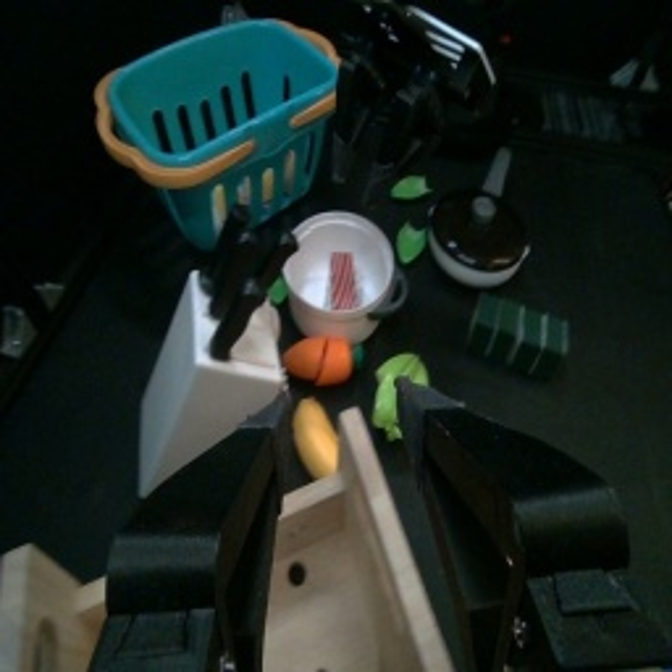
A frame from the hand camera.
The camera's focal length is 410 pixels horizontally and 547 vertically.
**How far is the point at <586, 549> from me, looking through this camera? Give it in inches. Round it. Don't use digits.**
three inches

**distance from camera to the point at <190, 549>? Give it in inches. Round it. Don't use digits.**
three inches

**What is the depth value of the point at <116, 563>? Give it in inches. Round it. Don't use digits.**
three inches

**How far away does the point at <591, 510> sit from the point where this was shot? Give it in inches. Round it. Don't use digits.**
three inches

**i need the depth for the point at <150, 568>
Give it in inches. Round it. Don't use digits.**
three inches

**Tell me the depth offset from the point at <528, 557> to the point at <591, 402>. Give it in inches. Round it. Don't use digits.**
twelve inches

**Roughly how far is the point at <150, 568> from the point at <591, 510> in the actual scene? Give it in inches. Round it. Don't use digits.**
three inches

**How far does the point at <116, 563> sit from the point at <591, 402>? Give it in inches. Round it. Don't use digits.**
seventeen inches

